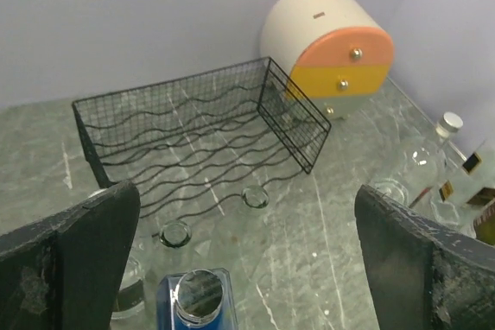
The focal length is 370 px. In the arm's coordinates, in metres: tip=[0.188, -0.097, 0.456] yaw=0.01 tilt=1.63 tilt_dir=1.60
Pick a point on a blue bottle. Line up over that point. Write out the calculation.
Blue bottle: at (196, 314)
Spot straight below the gripper: (201, 317)
Offset right in the picture ≈ -0.004 m
Offset up in the picture ≈ 0.001 m
Picture right, in the arm's axes = (cos(yaw), sin(yaw)) = (cos(0.01), sin(0.01)) = (1.000, 0.010)
Picture up, in the arm's axes = (-sin(yaw), cos(yaw)) = (-0.010, 1.000)
Move = offset right · picture right + offset up · picture up = -0.004 · (1.000, 0.010) + 0.001 · (-0.010, 1.000) = (-0.004, 0.001) m
New position = tip + move = (0.188, -0.097) + (-0.004, 0.001) = (0.184, -0.096) m
Distance to move = √((-0.004)² + 0.001²) = 0.004 m
Lined up before moving (within 0.02 m)? 0.004 < 0.02, so yes
